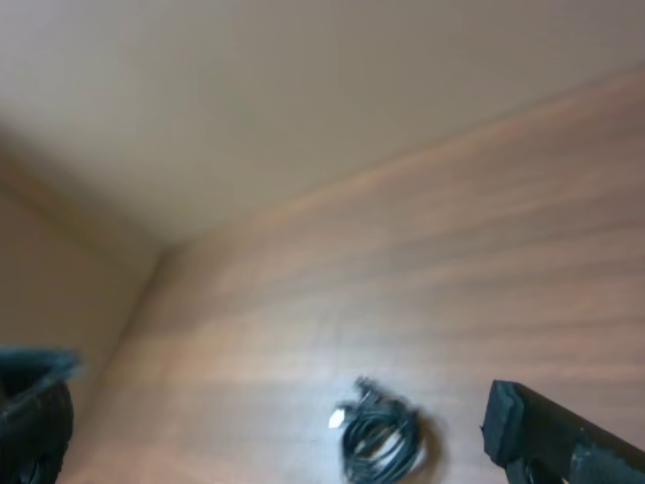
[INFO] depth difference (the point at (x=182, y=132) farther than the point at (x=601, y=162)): 290 millimetres
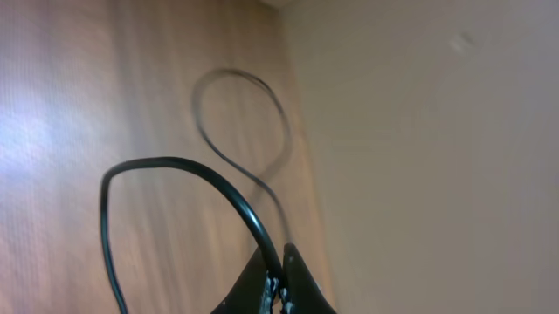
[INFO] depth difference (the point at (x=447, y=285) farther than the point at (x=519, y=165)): 52 millimetres
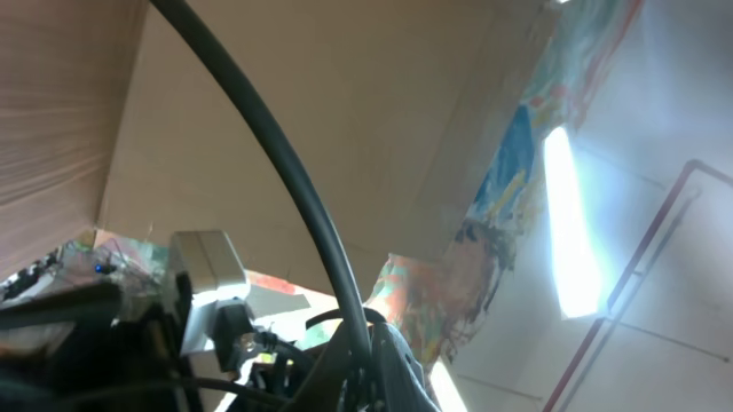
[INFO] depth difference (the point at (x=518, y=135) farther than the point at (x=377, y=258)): 1630 millimetres
